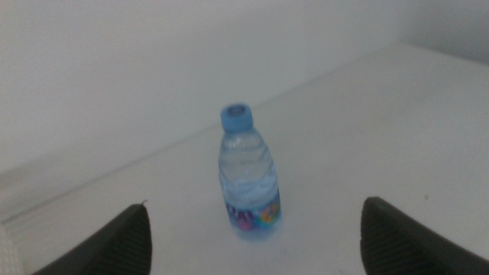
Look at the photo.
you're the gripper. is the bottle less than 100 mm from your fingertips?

no

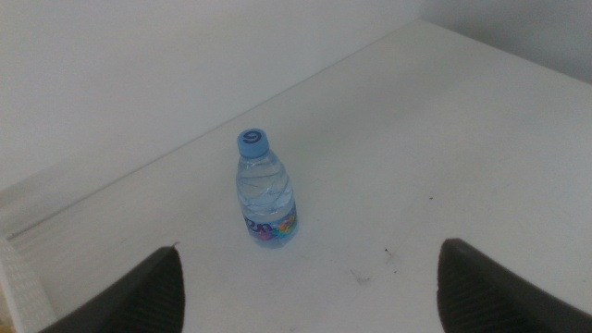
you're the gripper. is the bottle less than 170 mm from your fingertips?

no

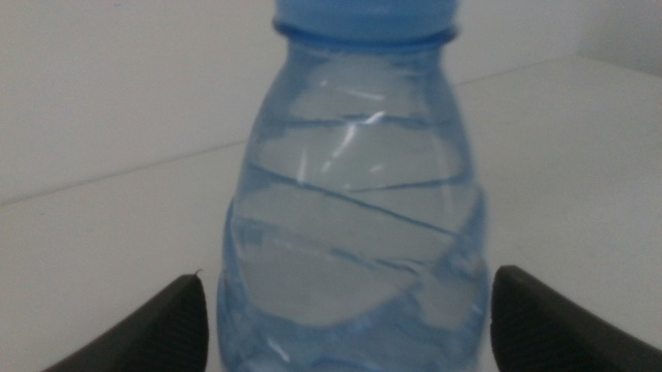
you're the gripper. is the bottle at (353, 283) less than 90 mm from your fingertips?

no

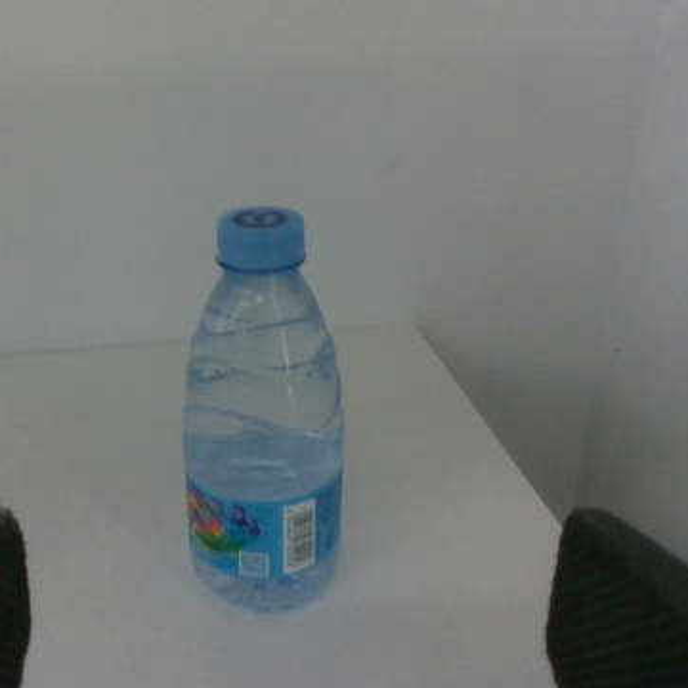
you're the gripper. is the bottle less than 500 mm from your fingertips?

yes

